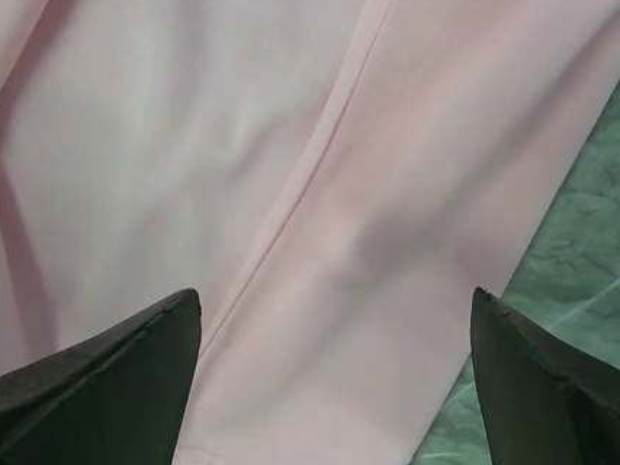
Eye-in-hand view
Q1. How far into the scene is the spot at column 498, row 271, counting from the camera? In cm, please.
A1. 19.8cm

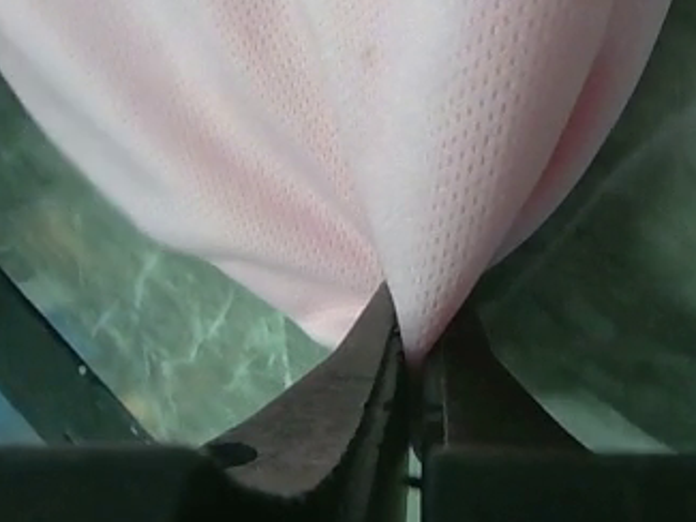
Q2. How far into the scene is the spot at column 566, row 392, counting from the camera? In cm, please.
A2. 14.5cm

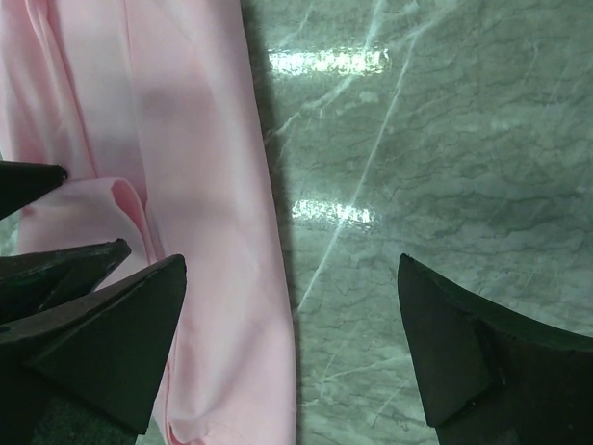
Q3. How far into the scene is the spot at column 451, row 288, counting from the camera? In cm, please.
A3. 10.5cm

